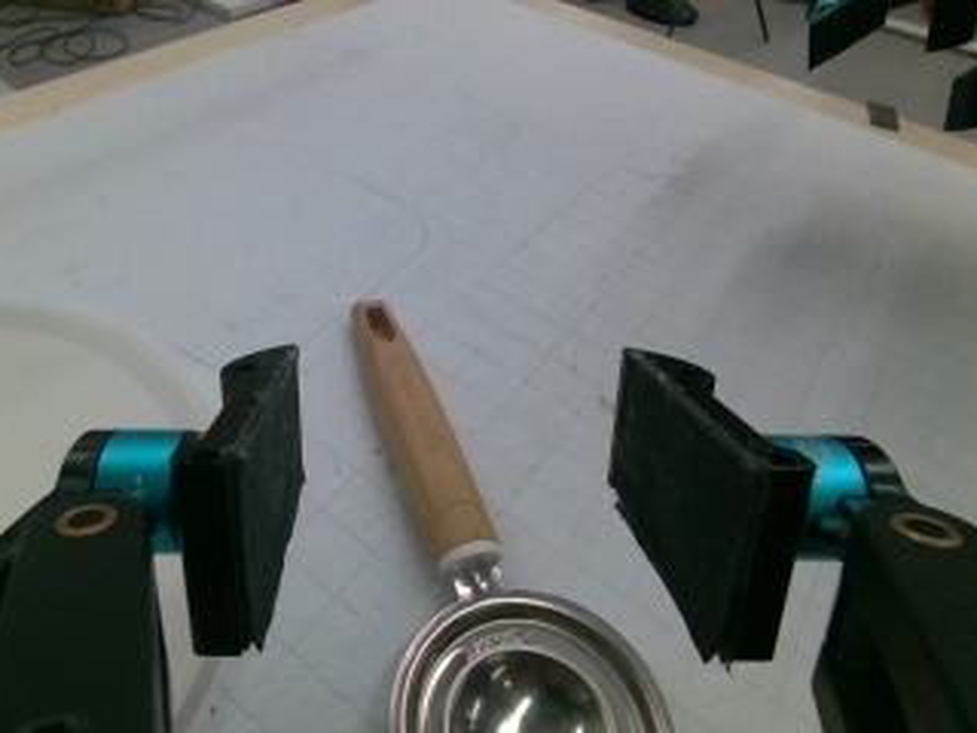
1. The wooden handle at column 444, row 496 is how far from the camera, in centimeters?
20.6 centimeters
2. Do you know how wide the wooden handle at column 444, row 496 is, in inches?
0.8 inches
